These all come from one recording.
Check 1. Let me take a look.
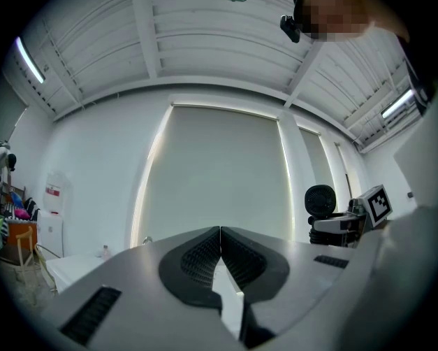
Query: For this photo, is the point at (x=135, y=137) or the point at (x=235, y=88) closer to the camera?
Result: the point at (x=135, y=137)
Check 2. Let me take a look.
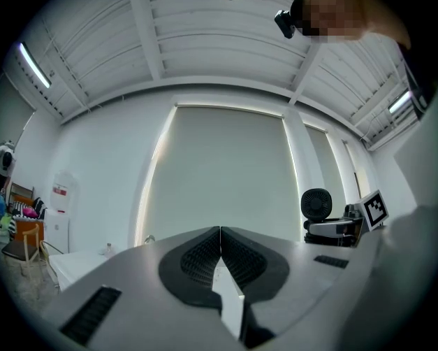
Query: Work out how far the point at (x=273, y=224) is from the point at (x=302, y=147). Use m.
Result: 0.973 m
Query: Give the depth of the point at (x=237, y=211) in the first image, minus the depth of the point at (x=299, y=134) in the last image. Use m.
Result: -0.161 m
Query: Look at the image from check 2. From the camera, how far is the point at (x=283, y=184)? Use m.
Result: 1.059 m
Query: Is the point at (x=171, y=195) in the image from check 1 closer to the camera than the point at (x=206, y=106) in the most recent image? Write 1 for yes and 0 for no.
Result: 1
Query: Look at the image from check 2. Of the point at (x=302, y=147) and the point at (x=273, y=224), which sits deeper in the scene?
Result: the point at (x=302, y=147)
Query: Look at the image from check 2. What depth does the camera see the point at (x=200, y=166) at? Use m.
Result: 1.059 m
